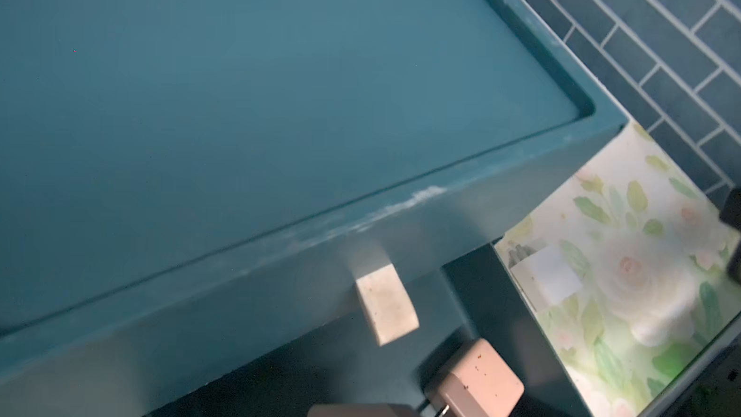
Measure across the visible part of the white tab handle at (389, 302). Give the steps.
True size: about 1.6 cm
Edges: (365, 313), (408, 295)
Apparent size = sqrt((408 - 365)^2 + (313 - 295)^2) = 47 px
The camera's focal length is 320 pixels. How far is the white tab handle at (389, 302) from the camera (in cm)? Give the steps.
Depth = focal length * true size / apparent size = 320 * 1.6 / 47 = 10.9 cm
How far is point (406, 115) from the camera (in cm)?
9.2
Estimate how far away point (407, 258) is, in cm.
11.9
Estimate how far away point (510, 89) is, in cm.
10.4
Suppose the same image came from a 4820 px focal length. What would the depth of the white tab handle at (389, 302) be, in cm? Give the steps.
Depth = focal length * true size / apparent size = 4820 * 1.6 / 47 = 164.1 cm
